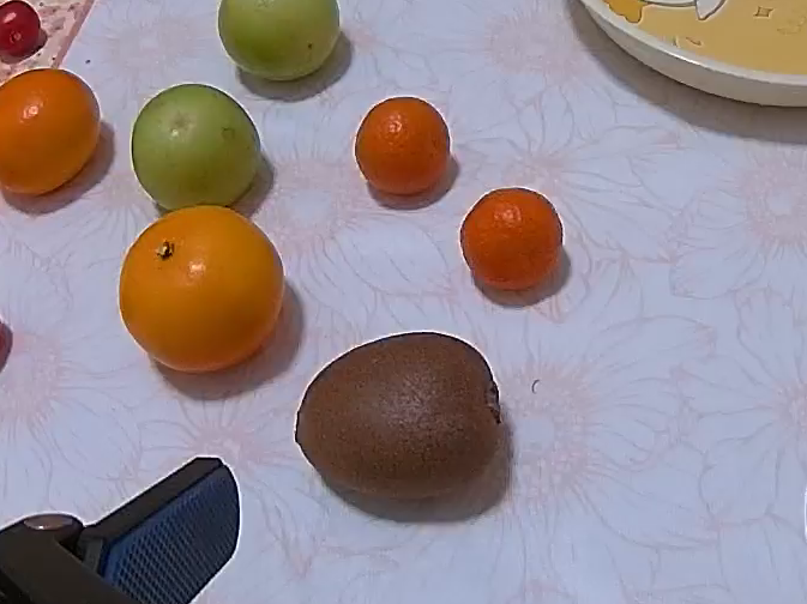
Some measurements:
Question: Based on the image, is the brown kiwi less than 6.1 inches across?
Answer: Yes

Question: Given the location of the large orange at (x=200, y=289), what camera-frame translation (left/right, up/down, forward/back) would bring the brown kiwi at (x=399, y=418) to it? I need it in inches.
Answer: left 2.7 / up 1.4 / forward 0.9

